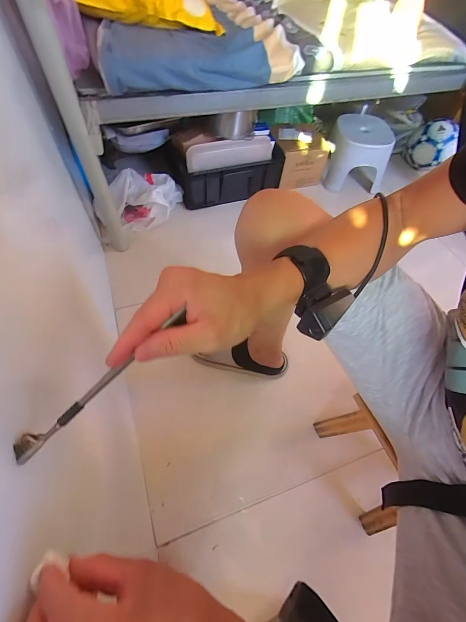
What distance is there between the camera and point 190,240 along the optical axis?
3.989 ft

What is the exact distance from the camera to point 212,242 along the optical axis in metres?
1.241

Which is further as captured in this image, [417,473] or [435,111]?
[435,111]

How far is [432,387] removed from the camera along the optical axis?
40.8 centimetres

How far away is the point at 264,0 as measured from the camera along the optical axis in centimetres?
101.0

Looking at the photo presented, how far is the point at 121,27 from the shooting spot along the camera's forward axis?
2.404 ft

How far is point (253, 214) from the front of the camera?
1.422ft

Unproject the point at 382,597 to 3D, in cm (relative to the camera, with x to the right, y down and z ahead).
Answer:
(29.9, 57.4, 60.1)

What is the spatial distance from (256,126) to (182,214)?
1.470 feet

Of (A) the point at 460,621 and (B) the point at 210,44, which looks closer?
(A) the point at 460,621

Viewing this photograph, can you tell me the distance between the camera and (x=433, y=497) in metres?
0.355

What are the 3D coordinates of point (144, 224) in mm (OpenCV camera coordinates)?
(-324, -315, 1095)

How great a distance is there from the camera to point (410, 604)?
299mm

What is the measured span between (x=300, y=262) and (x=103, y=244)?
0.954 meters

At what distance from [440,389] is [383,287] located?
6.14 inches

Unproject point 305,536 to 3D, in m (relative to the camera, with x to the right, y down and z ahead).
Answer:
(0.167, 0.515, 0.685)

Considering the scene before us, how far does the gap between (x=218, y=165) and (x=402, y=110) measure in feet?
3.233

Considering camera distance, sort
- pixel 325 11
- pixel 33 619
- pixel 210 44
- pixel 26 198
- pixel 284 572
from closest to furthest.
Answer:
pixel 33 619
pixel 284 572
pixel 210 44
pixel 26 198
pixel 325 11

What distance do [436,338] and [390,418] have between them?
13.6 cm

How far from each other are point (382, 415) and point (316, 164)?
1.086 meters

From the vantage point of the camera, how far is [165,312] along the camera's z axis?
0.232m

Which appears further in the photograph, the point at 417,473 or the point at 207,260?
the point at 207,260

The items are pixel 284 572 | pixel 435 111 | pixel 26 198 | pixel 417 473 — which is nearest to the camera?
pixel 417 473
